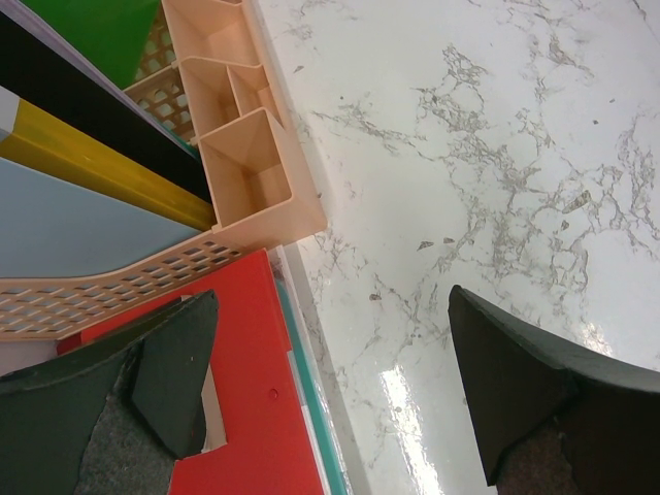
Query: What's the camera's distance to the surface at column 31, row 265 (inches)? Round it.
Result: ~11in.
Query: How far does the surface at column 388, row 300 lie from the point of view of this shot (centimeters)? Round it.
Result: ~35cm.
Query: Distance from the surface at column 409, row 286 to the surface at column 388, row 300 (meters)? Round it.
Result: ~0.02m.
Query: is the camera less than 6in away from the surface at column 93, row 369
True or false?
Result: True.
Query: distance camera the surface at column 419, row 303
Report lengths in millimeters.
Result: ~343mm.
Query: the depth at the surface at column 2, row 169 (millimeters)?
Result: ~179mm.
